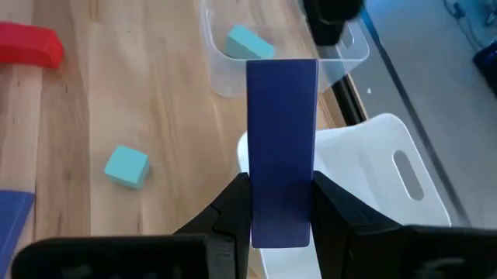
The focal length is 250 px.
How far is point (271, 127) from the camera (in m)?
0.093
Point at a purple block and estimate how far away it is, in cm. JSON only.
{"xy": [281, 151], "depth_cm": 9.5}
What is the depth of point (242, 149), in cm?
21.2
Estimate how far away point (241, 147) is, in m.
0.213
